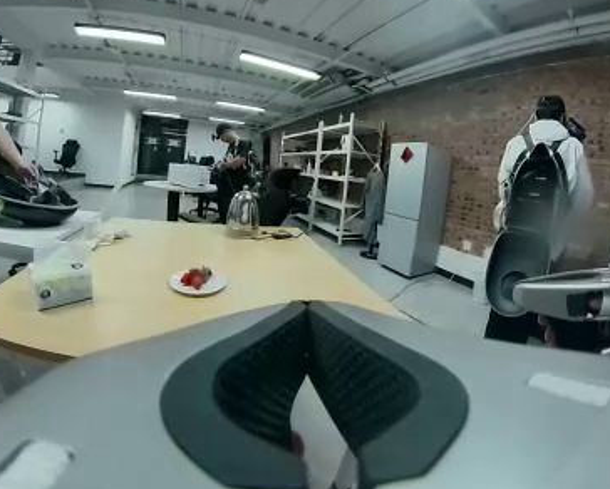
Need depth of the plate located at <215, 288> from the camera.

Close to 65.3 centimetres.

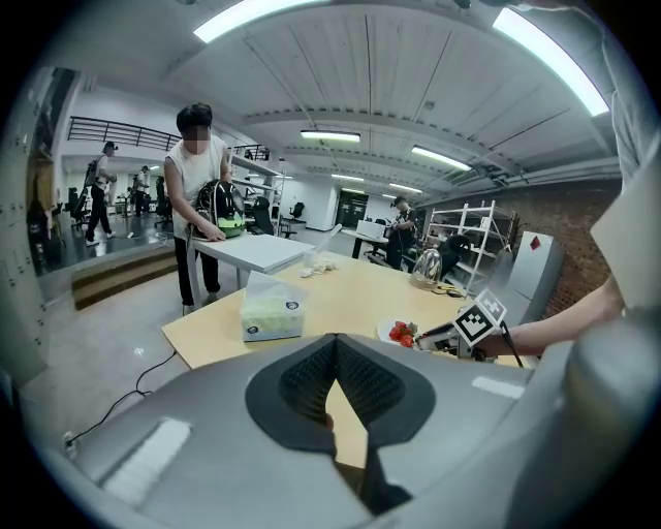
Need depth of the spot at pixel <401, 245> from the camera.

Close to 233.7 centimetres.

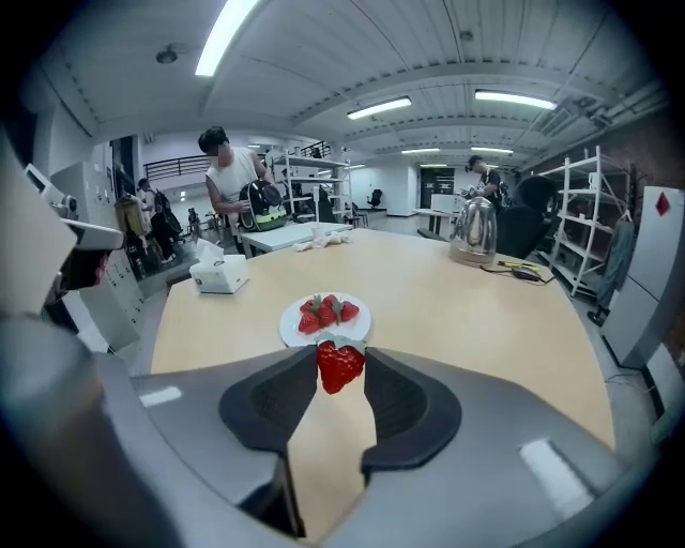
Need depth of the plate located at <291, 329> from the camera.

Close to 24.5 centimetres.

